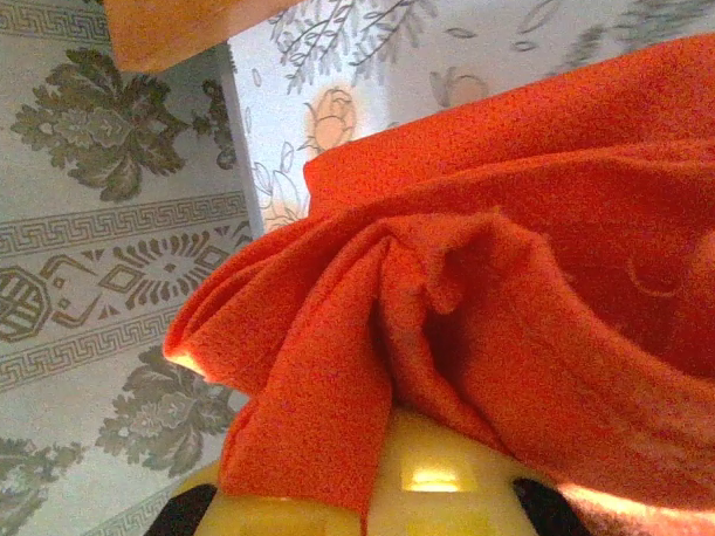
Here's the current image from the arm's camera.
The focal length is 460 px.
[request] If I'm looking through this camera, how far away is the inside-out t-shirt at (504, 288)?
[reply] Seen from the camera, the inside-out t-shirt at (504, 288) lies at a depth of 3.0 inches.
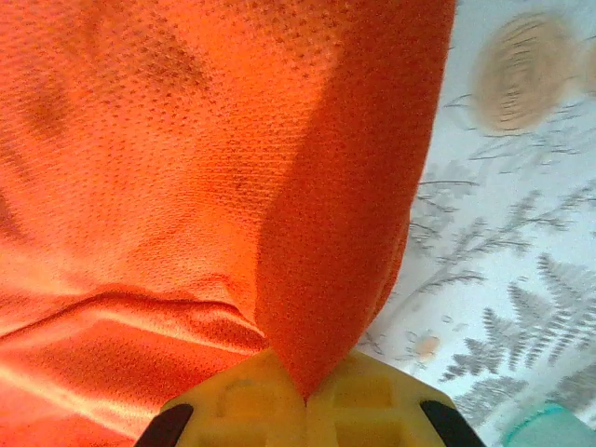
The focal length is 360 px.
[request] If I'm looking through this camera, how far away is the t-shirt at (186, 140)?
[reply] Seen from the camera, the t-shirt at (186, 140) lies at a depth of 4.1 inches.
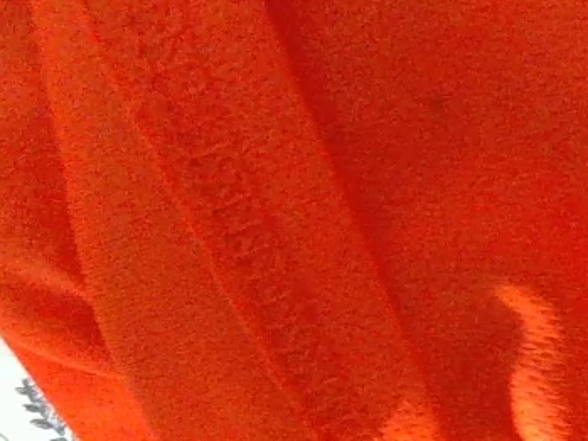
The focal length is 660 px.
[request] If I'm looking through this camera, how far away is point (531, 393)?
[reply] Seen from the camera, point (531, 393) lies at a depth of 3.3 inches.
